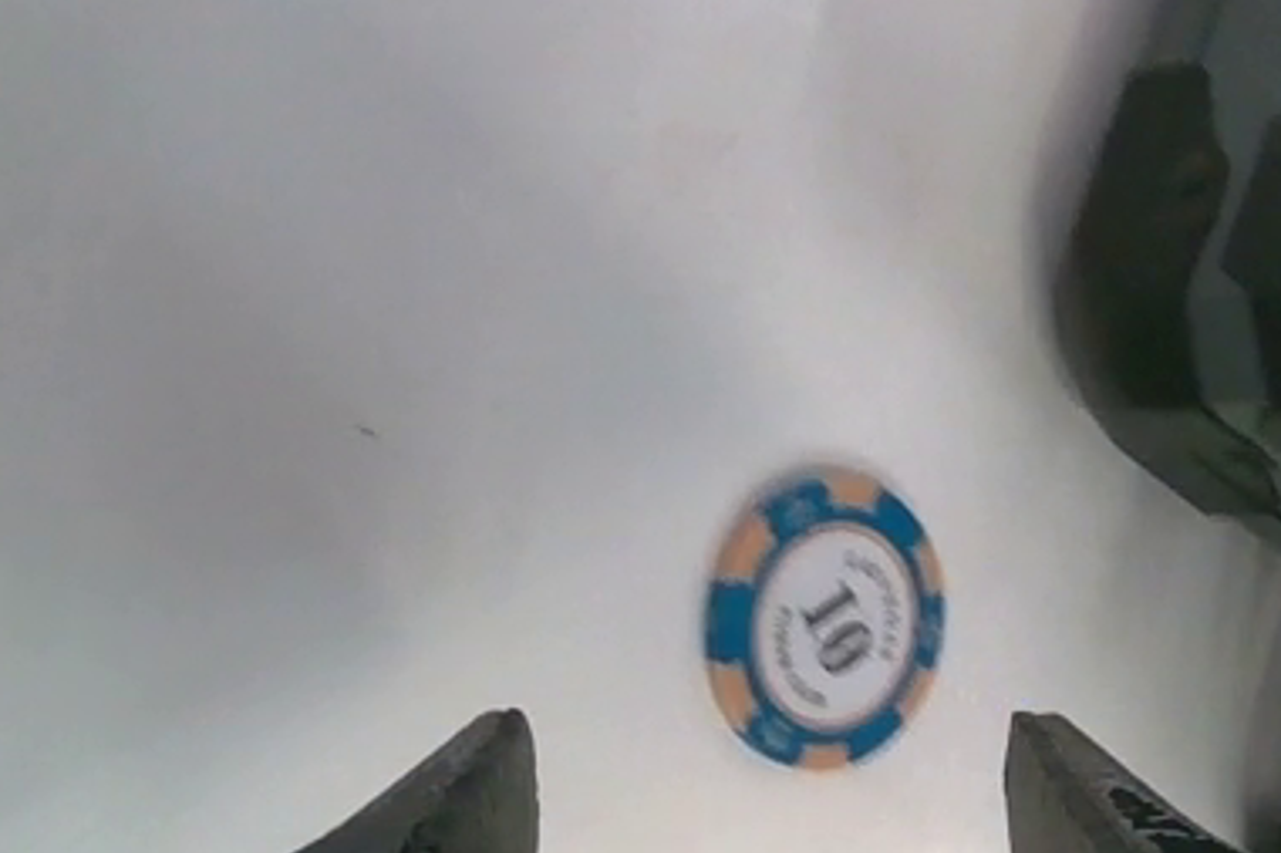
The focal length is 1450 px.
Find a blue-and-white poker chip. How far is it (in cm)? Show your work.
Position in the image: (824, 628)
Edges: (824, 466), (824, 770)
Span in pixels = 770 - 466 = 304 px
Actual span ≈ 4.2 cm
Depth = focal length × actual span / span in pixels = 1450 × 4.2 / 304 = 20.0 cm
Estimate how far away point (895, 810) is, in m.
0.21
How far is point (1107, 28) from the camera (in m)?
0.22
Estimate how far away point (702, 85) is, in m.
0.18
